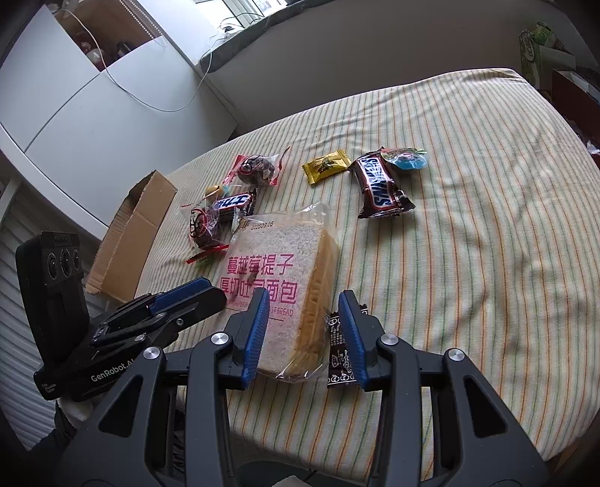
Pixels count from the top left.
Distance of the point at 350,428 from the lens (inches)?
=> 3.9 inches
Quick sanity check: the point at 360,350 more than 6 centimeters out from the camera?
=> yes
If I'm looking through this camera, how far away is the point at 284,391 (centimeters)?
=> 13.0 centimeters
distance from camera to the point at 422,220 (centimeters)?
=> 14.9 centimeters
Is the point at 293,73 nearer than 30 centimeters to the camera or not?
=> no
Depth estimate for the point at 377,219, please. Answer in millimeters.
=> 170 millimeters
